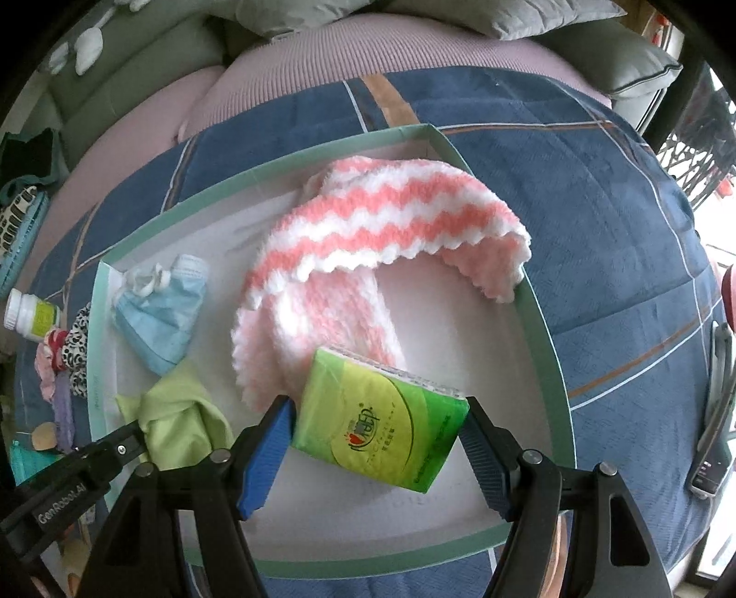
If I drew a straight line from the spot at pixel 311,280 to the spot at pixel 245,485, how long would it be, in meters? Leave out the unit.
0.089

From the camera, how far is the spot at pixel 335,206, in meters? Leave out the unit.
0.107

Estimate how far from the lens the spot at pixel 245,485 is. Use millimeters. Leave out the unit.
65

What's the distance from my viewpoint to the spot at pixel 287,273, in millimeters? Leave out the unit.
99

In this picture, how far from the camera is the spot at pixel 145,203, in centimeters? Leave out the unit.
20.9

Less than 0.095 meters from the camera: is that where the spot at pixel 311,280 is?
No

